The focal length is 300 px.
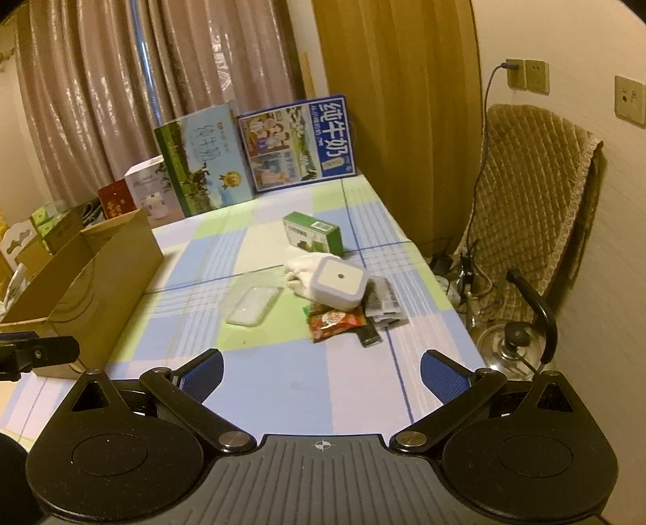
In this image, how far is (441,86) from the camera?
2.435 ft

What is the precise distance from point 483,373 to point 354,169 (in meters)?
0.766

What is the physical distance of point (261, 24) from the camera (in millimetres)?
1144

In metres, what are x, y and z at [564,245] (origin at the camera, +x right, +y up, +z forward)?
(0.549, 0.076, 0.520)

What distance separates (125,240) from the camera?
0.474 metres

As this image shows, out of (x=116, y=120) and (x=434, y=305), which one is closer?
(x=434, y=305)

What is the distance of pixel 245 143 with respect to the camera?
28.47 inches

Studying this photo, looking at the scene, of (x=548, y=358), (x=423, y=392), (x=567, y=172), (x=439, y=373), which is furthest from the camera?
(x=567, y=172)

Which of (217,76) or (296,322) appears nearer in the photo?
(296,322)

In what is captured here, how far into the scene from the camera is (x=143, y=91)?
3.992 feet

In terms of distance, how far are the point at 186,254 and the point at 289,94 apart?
48.49 inches

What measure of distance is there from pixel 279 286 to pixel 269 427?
0.237m

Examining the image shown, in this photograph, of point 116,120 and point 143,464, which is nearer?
point 143,464

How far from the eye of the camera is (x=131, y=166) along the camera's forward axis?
1479 mm

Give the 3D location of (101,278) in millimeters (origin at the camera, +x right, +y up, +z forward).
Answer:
(-362, 2, 399)

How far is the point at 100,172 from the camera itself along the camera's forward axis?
1.393m

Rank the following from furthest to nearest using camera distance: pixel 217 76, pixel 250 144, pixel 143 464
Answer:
pixel 217 76, pixel 250 144, pixel 143 464

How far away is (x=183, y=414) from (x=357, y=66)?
90.0cm

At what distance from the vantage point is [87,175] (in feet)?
4.735

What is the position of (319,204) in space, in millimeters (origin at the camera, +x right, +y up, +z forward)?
(-8, 172, 684)

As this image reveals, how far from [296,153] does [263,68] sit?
1.020 metres

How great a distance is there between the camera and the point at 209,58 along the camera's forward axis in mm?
1206

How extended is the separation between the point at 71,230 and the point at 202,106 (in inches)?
38.24
